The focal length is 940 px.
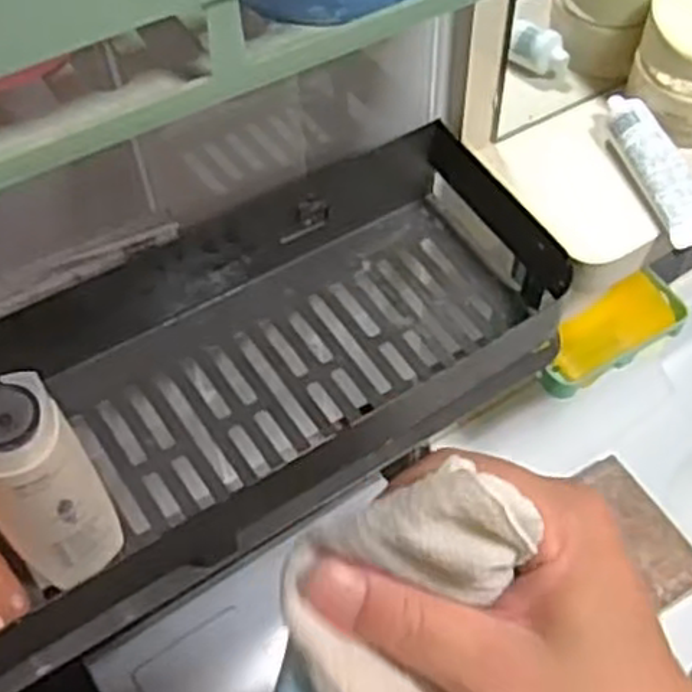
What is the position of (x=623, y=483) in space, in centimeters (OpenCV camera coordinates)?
(23.8, 11.8, 77.8)

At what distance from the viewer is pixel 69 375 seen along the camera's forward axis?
1.506 ft

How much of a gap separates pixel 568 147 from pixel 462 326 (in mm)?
120

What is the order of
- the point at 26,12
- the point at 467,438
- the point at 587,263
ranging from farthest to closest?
the point at 467,438, the point at 587,263, the point at 26,12

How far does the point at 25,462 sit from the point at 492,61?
0.930 ft

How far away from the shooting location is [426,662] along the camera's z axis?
0.836 ft

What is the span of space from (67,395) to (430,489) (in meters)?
0.258

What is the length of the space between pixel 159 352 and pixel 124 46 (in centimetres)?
22.6

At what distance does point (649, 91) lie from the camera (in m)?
0.486

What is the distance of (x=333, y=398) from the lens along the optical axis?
0.452 meters

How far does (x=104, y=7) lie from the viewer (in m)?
0.213

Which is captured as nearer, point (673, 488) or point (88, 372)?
point (88, 372)

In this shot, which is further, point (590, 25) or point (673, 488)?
point (673, 488)

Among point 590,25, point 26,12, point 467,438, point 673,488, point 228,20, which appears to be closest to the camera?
point 26,12

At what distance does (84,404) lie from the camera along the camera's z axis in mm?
449

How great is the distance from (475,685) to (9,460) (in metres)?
0.164

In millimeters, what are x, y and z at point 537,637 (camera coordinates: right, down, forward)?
(53, 81, 254)

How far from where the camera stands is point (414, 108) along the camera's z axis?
1.543 ft

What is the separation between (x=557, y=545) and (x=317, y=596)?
0.223 ft

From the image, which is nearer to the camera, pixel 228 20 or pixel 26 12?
pixel 26 12

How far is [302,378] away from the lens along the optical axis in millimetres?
460

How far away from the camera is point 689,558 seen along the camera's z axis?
728mm

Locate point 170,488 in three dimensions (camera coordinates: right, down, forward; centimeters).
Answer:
(-7.5, 6.3, 42.8)
